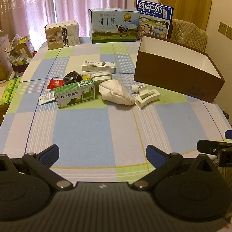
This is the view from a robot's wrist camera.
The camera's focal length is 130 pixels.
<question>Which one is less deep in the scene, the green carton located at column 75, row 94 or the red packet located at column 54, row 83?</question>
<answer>The green carton.</answer>
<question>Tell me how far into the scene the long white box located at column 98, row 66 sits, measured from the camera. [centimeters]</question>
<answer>About 48.5 centimeters.</answer>
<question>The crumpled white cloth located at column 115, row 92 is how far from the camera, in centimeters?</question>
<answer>About 33.7 centimeters.</answer>
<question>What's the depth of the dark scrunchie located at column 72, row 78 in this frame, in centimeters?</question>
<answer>About 42.0 centimeters.</answer>
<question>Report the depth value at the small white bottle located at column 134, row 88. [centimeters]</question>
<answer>About 41.0 centimeters.</answer>
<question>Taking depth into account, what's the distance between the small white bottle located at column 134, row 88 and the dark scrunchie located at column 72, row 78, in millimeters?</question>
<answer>About 203 millimeters.</answer>
